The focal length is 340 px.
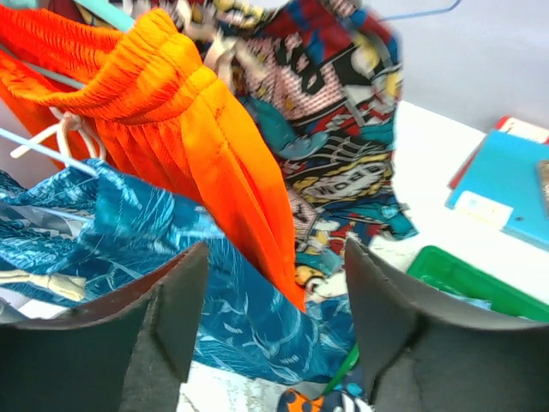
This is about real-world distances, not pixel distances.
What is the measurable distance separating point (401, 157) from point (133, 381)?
0.712m

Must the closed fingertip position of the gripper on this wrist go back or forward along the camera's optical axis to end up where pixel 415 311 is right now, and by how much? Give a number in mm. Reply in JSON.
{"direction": "back", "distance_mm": 76}

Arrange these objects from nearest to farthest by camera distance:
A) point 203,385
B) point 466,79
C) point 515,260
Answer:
point 203,385 → point 515,260 → point 466,79

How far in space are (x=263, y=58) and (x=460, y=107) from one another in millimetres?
612

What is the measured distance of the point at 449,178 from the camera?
2.150 ft

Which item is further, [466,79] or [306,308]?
[466,79]

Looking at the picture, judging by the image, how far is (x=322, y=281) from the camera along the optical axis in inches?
21.86

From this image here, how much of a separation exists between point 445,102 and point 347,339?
630mm

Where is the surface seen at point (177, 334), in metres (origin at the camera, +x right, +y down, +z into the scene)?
(-0.032, 0.040, 0.105)

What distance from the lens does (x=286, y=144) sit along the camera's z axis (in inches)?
18.14

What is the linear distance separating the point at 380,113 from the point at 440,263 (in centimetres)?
25.3

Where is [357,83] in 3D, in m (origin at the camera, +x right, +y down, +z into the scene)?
(0.086, -0.137, 0.370)

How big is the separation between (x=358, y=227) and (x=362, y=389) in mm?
273

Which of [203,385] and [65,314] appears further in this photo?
[203,385]

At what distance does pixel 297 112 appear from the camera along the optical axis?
410mm

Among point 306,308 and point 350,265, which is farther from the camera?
point 306,308

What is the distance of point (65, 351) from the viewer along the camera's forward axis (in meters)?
0.051

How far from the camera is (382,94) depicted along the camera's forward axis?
0.380 metres

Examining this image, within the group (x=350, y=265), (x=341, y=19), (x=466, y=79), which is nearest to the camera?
(x=350, y=265)

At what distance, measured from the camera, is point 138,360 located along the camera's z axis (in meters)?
0.077

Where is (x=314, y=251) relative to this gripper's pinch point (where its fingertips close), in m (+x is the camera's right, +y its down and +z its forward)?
(0.061, 0.056, 0.421)

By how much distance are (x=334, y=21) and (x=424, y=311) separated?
0.328 meters

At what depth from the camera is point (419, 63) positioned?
0.789 metres

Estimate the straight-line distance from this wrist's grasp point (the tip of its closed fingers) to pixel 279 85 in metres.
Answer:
0.289

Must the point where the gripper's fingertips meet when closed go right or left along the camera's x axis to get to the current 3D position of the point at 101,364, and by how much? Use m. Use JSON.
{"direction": "left", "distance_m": 0.031}

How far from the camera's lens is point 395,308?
84mm

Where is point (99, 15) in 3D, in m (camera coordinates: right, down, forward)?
(-0.140, -0.149, 0.258)
